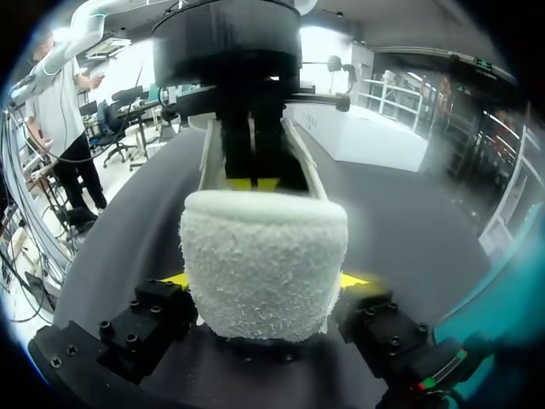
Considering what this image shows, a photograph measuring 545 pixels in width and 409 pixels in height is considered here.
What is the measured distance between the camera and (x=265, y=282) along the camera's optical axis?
5.6 cm

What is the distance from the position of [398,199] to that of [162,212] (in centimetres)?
36.0

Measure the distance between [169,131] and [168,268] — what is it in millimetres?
1938

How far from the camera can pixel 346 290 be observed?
7.5 centimetres

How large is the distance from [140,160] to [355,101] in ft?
16.612

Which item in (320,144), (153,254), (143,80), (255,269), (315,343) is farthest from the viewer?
(143,80)

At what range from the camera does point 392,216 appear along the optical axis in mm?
214

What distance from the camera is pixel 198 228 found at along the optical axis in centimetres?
5.5

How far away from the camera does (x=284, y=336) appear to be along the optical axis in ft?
0.220

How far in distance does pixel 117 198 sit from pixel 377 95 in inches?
206.65

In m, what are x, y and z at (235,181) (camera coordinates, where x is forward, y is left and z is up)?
(0.151, 0.027, 0.022)

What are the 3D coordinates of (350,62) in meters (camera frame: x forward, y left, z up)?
(3.212, -2.205, 3.803)

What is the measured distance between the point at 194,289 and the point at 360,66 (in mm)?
5553

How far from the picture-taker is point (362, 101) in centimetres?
383.3

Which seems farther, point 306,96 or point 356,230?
point 356,230

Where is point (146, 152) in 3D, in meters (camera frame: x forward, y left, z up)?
(1.641, 1.367, 0.610)

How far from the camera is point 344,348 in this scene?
0.093m

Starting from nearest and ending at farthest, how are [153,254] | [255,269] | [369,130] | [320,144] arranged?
[255,269], [153,254], [369,130], [320,144]

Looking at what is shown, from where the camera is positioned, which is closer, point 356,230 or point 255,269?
point 255,269

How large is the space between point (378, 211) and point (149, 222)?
0.301 meters

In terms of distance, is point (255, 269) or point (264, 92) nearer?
point (255, 269)

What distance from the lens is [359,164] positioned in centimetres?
33.8

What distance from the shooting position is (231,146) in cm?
13.3
